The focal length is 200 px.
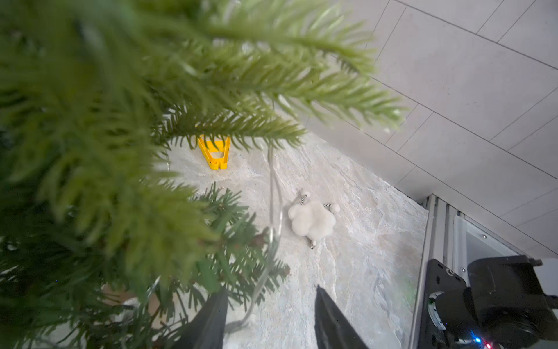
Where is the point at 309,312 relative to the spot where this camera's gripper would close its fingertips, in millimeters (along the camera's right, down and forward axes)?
(58, 136, 204)

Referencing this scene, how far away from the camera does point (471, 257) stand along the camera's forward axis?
1.457 feet

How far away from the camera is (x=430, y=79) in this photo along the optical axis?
43.3cm

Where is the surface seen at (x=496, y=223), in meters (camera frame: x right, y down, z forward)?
(0.575, 0.096, 0.494)

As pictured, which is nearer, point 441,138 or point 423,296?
point 423,296

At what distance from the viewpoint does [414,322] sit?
1.076 feet

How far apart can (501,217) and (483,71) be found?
0.336 meters

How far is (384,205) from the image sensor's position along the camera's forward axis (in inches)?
18.90

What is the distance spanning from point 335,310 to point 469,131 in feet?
1.892

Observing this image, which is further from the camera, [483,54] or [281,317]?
[483,54]

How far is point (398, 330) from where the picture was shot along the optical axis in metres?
0.317

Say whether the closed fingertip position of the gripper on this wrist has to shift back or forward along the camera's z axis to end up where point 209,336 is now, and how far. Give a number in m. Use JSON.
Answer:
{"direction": "back", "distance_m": 0.028}

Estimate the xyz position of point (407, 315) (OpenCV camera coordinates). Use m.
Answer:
(0.237, 0.213, 0.336)

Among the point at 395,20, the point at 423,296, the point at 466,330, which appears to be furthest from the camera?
the point at 395,20

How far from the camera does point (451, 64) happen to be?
1.324ft

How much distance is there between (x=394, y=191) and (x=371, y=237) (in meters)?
0.181

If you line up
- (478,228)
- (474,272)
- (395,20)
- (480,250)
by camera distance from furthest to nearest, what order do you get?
1. (478,228)
2. (480,250)
3. (395,20)
4. (474,272)

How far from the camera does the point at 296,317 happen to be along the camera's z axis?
0.291 metres

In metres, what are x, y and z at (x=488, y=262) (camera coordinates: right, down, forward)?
(0.304, 0.103, 0.270)

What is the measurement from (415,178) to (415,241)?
19.9 centimetres

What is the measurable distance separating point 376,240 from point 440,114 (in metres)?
0.318

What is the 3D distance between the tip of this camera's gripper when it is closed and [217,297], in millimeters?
27

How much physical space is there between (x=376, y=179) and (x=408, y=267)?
0.711 ft

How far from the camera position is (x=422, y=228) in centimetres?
46.8

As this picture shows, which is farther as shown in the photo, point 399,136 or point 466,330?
point 399,136

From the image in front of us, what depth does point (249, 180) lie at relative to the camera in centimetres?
41.5

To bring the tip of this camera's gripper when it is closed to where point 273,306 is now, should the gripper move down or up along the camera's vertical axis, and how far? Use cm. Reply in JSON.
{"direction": "down", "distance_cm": 12.3}
